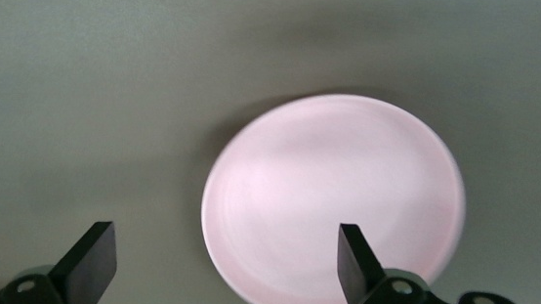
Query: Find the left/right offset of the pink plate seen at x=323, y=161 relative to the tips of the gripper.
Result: Right: 69 mm
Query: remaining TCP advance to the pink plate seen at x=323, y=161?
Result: Approx. 142 mm
